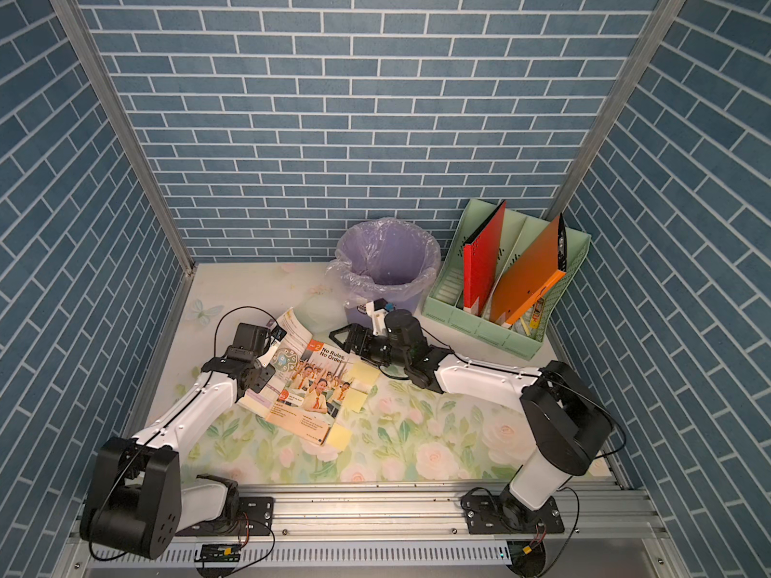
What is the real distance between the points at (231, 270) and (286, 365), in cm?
45.6
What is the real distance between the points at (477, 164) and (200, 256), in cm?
94.5
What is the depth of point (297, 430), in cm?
86.5
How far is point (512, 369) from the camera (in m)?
0.55
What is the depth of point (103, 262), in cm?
83.1
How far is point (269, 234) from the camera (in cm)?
117.8
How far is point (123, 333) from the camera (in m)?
0.91
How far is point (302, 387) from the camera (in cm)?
92.6
